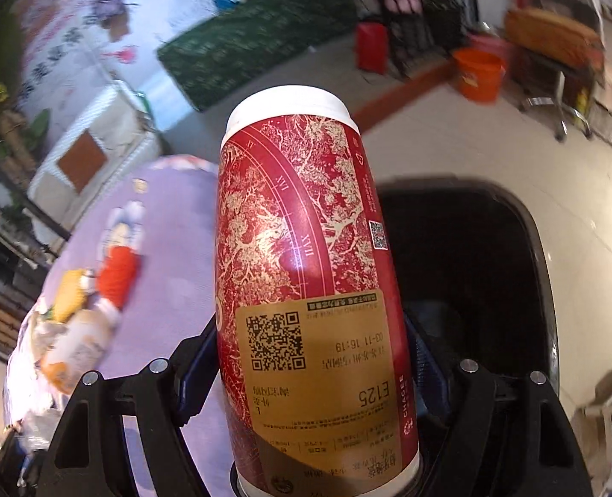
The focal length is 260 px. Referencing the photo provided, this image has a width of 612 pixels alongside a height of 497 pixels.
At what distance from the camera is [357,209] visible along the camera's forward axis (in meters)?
0.086

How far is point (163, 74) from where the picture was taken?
1804 millimetres

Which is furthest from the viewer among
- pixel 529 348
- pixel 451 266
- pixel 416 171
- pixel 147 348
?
pixel 416 171

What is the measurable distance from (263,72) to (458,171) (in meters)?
1.873

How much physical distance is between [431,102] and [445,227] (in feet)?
4.327

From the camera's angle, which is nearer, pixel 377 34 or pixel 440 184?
pixel 440 184

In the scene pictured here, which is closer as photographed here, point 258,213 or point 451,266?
point 258,213

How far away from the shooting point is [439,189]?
0.234 m

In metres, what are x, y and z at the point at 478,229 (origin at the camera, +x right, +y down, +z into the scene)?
(0.184, -0.020, 0.238)

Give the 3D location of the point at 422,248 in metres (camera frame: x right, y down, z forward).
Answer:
(0.149, 0.001, 0.313)

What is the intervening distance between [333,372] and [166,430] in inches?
1.87

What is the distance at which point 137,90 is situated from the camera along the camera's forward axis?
5.784ft

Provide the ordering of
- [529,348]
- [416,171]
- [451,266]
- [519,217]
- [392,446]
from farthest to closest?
[416,171], [451,266], [519,217], [529,348], [392,446]

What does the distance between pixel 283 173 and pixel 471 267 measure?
29.8cm

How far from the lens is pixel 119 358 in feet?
0.701

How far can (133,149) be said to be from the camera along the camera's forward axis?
3.717 ft

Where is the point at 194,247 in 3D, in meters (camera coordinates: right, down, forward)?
(-0.109, -0.001, 0.241)

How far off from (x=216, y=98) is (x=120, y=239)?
205.8cm

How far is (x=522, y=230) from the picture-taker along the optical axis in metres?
0.171

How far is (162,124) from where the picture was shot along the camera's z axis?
6.982 feet

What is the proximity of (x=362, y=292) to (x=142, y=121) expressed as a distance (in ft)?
5.033

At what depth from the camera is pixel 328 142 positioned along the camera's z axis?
9.1cm

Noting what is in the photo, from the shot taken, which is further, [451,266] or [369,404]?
[451,266]
